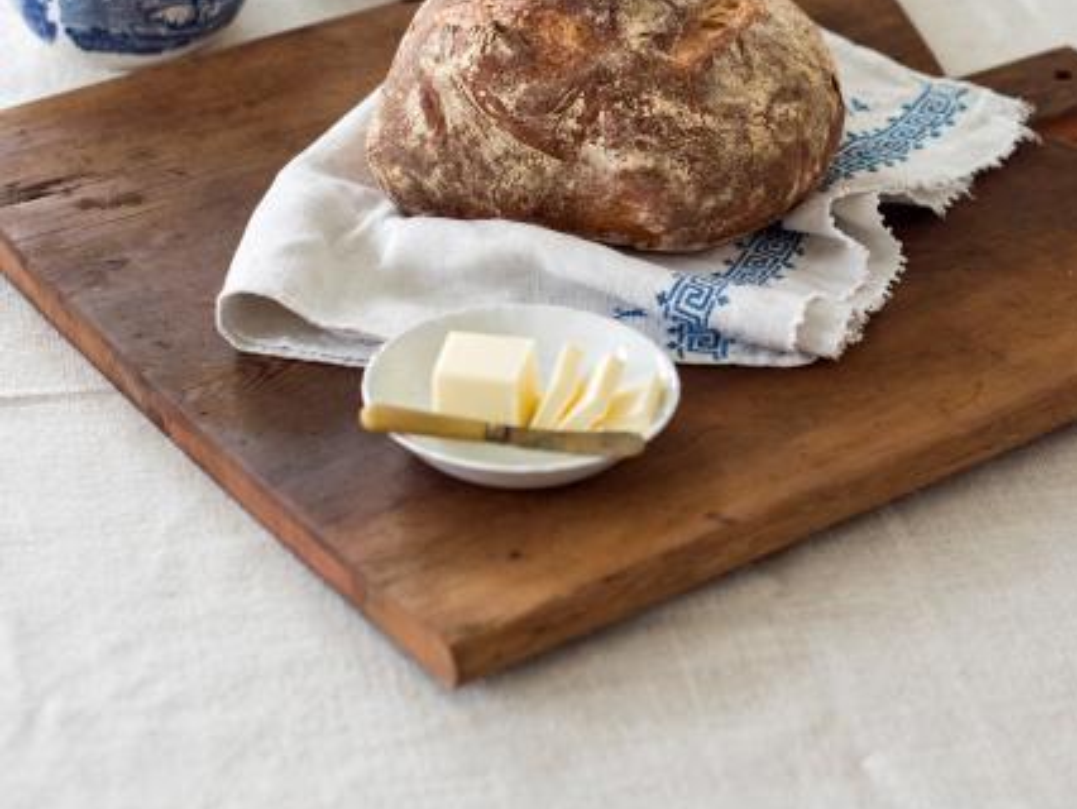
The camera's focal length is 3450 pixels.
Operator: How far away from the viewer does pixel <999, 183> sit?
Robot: 172.8 cm
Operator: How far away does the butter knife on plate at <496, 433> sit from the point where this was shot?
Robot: 145.6 cm
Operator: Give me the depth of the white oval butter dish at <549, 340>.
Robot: 152.2 cm
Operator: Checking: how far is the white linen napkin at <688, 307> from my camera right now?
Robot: 157.5 cm
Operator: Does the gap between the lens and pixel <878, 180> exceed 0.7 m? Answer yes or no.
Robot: yes
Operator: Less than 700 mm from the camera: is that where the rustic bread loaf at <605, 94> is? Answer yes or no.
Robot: no
